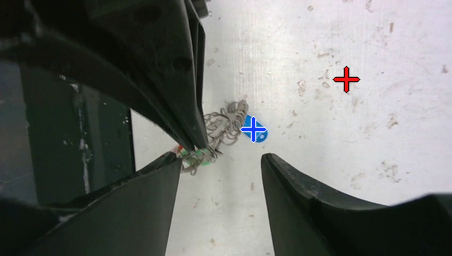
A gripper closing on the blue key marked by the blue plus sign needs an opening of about 0.9 in.
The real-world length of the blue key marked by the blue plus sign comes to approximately 1.4 in.
